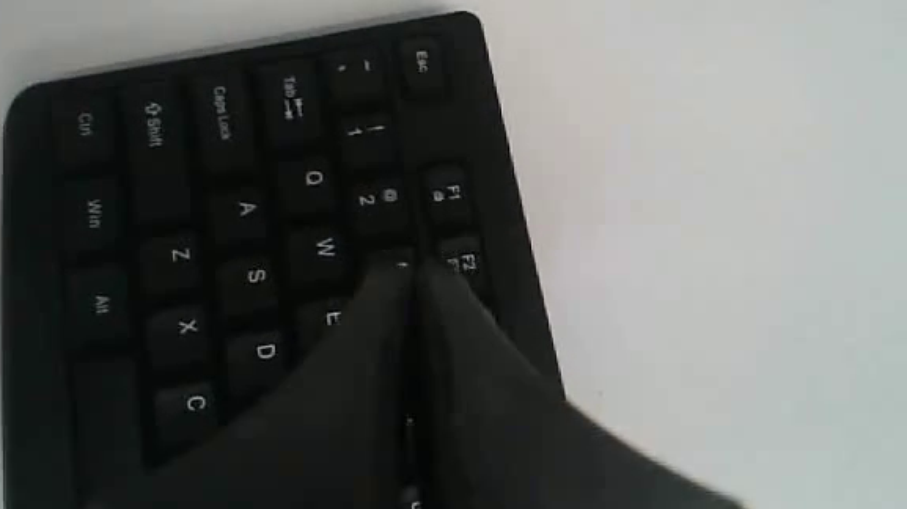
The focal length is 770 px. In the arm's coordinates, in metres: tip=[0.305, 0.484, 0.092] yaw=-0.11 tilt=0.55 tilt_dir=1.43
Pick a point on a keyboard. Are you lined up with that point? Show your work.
Keyboard: pixel (203, 205)
Where the gripper would land: (394, 330)
Gap right in the picture ≈ -0.052 m
Gap up in the picture ≈ 0.033 m
Picture right, in the arm's axes = (cos(yaw), sin(yaw)) = (cos(-0.11), sin(-0.11)) = (0.994, -0.110)
Picture up, in the arm's axes = (-sin(yaw), cos(yaw)) = (0.110, 0.994)
Move = gap right × picture right + gap up × picture up = -0.052 × (0.994, -0.110) + 0.033 × (0.110, 0.994) = (-0.048, 0.039) m
Goal = tip + move = (0.305, 0.484) + (-0.048, 0.039) = (0.257, 0.523) m
Length of the move = √((-0.048)² + 0.039²) = 0.062 m
Lined up (within 0.02 m)? 0.062 ≥ 0.02, so no
